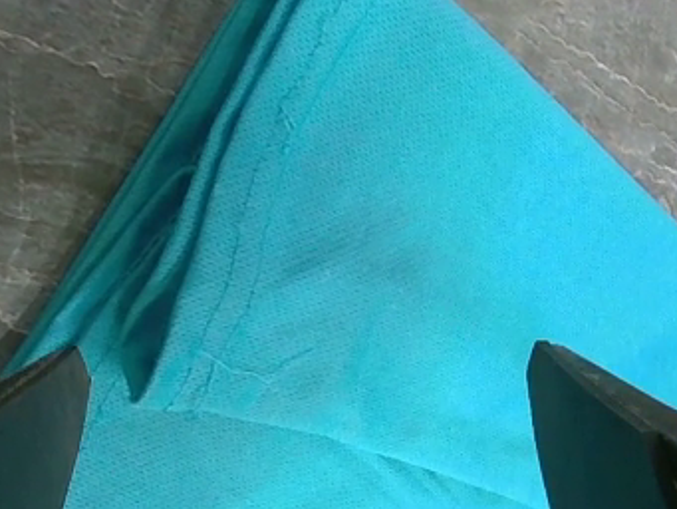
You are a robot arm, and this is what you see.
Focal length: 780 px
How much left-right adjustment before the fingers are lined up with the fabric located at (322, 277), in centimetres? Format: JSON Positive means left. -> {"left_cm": -0.4}
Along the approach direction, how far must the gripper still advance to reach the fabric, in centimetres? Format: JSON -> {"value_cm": 4.0}
